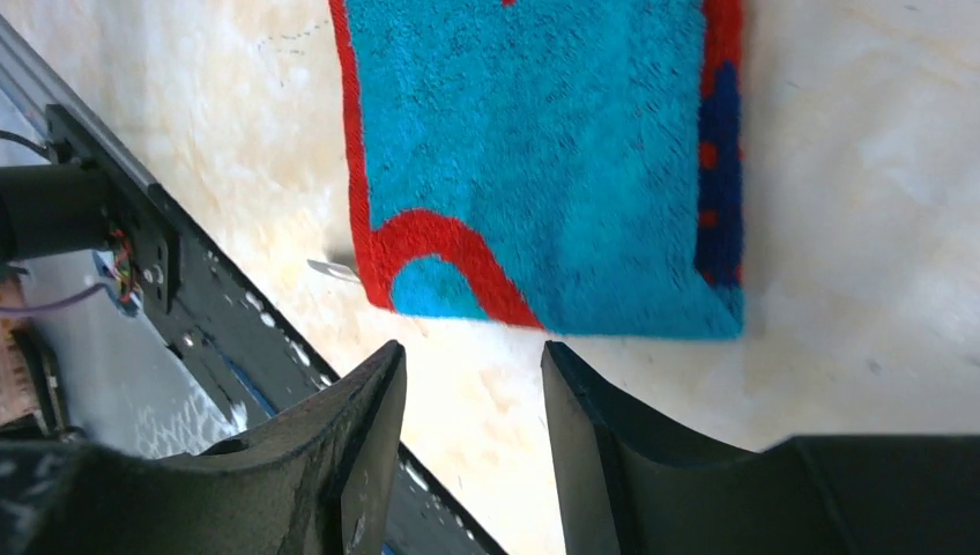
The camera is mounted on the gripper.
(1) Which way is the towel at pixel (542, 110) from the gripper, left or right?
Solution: The towel at pixel (542, 110)? right.
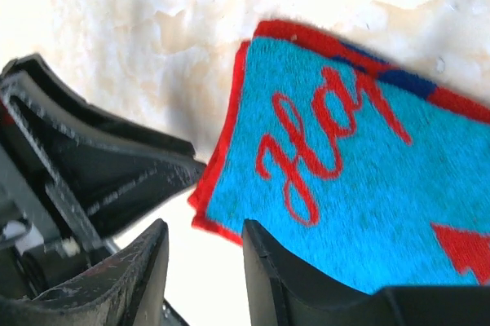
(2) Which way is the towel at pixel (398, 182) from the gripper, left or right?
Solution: The towel at pixel (398, 182)? right.
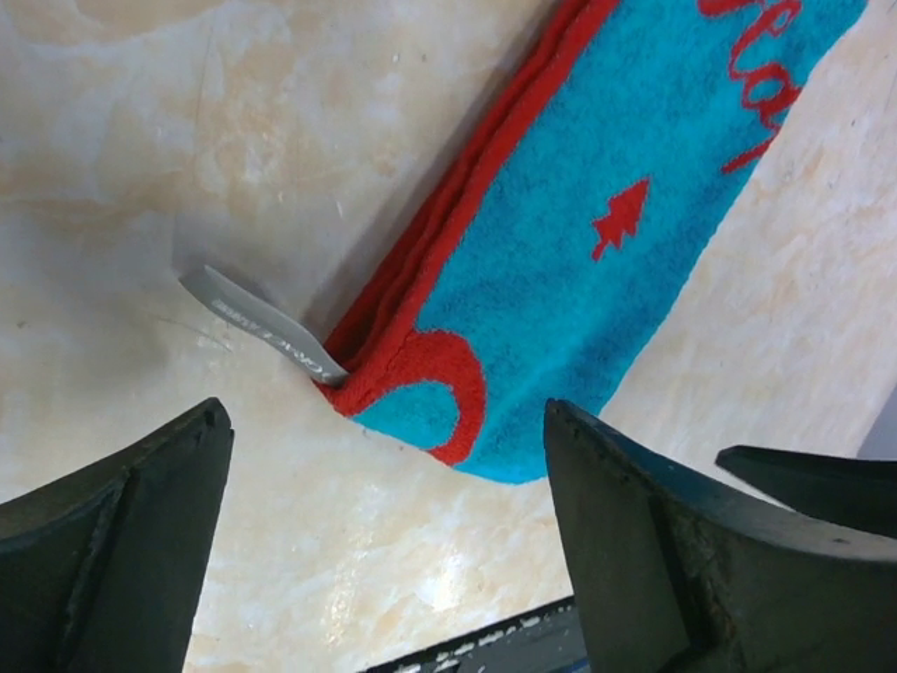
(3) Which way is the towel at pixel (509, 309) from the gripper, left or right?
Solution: The towel at pixel (509, 309)? right.
